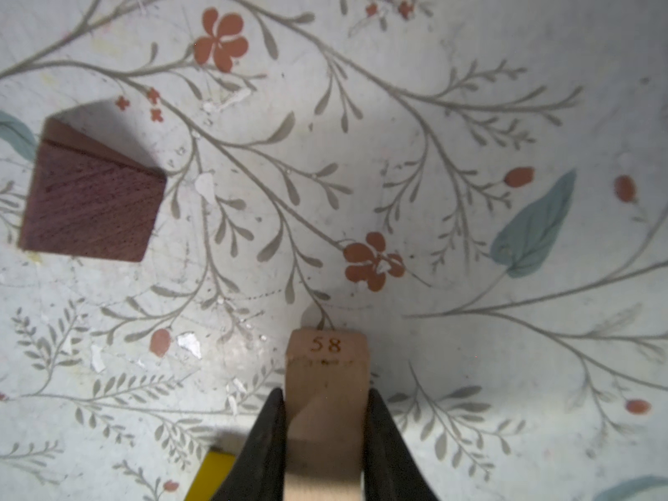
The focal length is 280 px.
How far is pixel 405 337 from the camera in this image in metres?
0.097

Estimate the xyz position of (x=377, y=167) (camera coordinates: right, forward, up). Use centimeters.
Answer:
(1.3, 8.5, 2.4)

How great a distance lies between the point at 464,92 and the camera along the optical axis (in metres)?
0.080

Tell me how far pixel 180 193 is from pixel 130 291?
0.125ft

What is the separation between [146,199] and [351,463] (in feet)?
0.320

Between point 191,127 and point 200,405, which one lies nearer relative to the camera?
point 191,127

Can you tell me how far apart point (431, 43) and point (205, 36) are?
0.064 metres

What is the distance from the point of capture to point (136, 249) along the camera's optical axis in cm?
9.0

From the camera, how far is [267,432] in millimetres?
73

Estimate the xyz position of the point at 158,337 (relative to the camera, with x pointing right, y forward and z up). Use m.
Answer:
(-0.063, 0.099, -0.029)

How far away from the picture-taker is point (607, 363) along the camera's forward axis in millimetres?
97

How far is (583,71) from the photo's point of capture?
3.08 inches

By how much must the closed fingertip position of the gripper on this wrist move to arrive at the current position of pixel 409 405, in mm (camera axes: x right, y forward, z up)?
(31, 8, -4)

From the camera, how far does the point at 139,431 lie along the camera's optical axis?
0.109 m

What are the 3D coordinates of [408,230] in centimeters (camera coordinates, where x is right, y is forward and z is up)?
(2.3, 8.9, 0.6)

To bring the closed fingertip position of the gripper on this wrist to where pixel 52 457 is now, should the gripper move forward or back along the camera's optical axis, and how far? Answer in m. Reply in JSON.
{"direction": "forward", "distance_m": 0.017}

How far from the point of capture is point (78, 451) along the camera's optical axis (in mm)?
112

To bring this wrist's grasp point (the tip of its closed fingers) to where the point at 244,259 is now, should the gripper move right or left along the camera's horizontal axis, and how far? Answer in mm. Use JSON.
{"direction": "left", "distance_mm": 26}

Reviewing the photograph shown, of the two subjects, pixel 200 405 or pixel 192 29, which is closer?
pixel 192 29

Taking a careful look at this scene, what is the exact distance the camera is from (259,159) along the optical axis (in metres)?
0.085

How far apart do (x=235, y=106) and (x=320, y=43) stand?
0.098ft

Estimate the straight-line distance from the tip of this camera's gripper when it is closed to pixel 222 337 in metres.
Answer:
0.041

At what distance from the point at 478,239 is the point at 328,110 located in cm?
5.9

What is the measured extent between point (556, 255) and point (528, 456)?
71 millimetres
